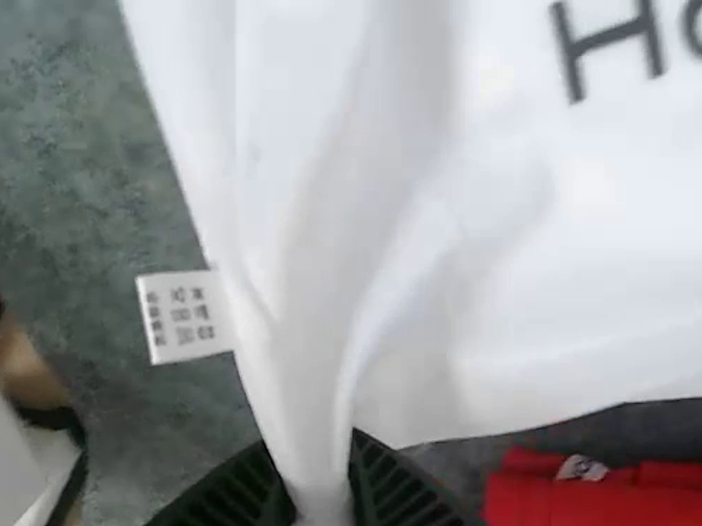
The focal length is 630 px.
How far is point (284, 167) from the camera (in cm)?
13.6
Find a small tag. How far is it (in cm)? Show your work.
Location: (583, 469)
Opposite edges: (560, 467), (607, 467)
Span in the image = 607 − 560 = 47 px
Real span ≈ 1.2 cm
Distance = focal length × real span / span in the image = 630 × 1.2 / 47 = 16.1 cm
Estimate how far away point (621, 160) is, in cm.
13.3
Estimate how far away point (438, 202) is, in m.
0.140
